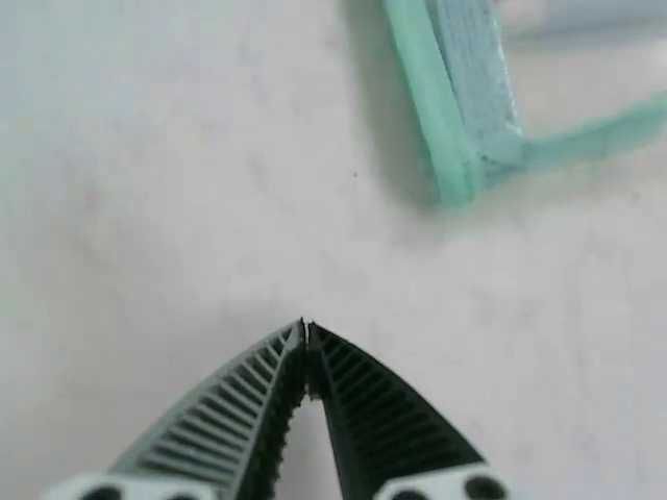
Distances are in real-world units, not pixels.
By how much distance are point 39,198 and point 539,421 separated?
0.19 metres

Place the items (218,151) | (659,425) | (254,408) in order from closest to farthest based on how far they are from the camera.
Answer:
(254,408) → (659,425) → (218,151)

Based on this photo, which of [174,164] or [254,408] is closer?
[254,408]

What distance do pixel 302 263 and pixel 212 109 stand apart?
0.07 m

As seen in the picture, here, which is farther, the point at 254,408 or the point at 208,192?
the point at 208,192

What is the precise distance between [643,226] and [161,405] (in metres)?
0.16

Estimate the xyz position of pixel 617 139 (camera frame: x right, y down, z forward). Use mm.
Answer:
(85, -34, 143)

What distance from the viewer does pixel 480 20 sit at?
149 mm

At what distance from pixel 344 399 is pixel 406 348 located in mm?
49

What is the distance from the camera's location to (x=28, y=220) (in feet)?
0.59

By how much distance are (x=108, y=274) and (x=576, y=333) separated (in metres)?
0.16

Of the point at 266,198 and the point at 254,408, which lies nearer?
the point at 254,408

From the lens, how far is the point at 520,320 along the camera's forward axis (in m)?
0.14

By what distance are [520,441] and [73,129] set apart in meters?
0.19

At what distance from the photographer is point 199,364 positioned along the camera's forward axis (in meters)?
0.16

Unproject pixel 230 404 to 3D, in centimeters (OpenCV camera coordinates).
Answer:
(-2.1, 3.1, 9.6)

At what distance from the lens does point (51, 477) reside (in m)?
0.16

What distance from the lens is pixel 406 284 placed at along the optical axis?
0.487ft

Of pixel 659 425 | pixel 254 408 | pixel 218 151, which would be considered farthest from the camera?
pixel 218 151

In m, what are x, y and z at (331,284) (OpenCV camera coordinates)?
(-0.001, 0.011, 0.154)

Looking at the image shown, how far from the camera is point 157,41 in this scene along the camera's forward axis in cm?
18.5

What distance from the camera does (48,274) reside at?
0.573 ft

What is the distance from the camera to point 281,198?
0.535ft
